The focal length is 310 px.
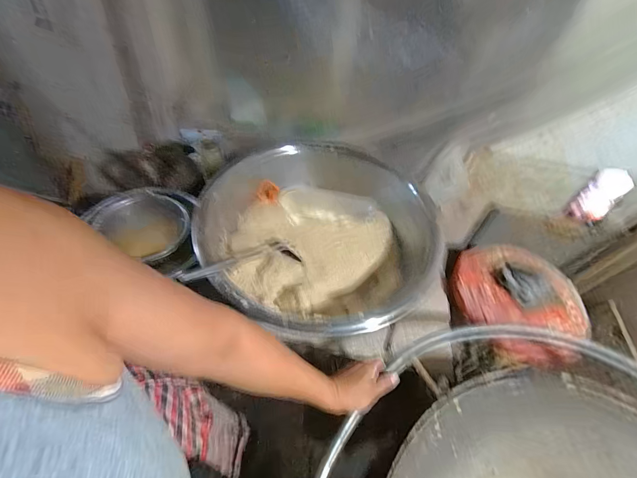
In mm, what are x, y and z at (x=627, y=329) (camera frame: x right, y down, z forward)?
(916, 267, 912)

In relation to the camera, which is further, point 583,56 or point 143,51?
point 143,51

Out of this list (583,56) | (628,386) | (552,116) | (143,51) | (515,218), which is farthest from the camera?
(515,218)

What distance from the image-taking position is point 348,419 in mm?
482

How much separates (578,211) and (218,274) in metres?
1.061

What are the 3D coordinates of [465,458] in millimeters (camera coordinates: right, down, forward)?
(215, 320, 449)

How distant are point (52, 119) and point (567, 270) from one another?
73.71 inches

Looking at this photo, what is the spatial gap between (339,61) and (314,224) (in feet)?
1.440

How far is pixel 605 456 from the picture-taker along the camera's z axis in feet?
1.524

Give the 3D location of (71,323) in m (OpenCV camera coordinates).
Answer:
(-0.151, 0.051, 0.188)

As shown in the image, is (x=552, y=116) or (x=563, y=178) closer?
(x=552, y=116)

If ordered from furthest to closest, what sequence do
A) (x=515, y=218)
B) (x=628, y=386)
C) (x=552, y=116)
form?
(x=515, y=218) → (x=552, y=116) → (x=628, y=386)

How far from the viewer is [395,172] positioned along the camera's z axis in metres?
0.958

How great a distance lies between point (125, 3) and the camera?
2.538 ft

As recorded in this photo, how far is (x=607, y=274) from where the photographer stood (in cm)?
97.7

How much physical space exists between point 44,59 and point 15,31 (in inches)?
3.32

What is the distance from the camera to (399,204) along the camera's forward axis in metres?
0.998

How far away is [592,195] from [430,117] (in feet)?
1.774

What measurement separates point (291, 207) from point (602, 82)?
813 millimetres

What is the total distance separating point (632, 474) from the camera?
17.72 inches

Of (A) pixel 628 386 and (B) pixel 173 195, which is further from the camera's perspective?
(B) pixel 173 195

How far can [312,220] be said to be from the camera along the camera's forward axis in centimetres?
95.0

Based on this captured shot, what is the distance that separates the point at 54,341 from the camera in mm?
178
